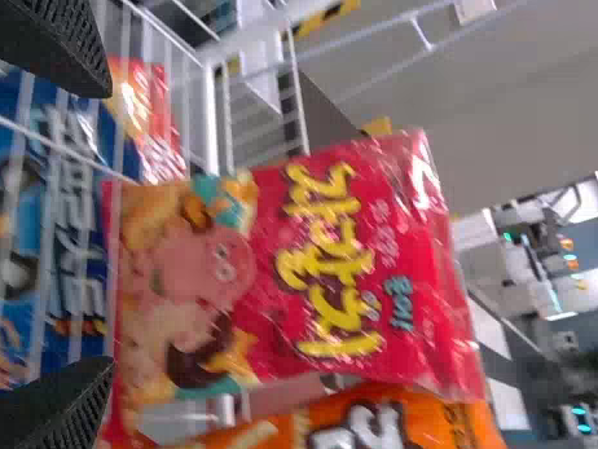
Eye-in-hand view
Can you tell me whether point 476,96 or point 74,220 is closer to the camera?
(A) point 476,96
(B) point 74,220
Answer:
B
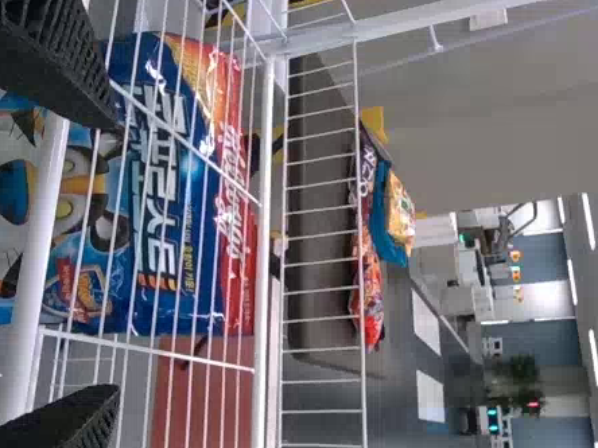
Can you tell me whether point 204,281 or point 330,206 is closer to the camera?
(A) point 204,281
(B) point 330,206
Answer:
A
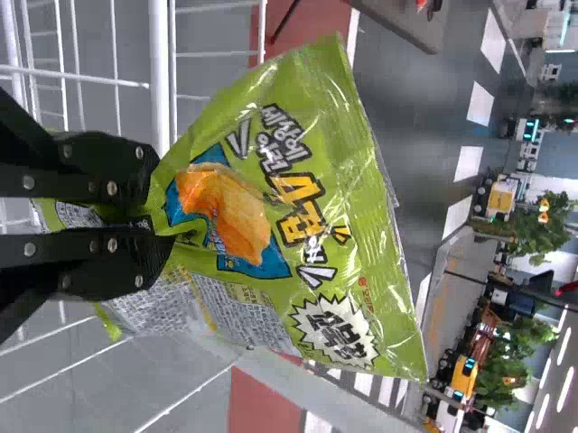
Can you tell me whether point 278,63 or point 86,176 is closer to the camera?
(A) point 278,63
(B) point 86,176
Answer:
B
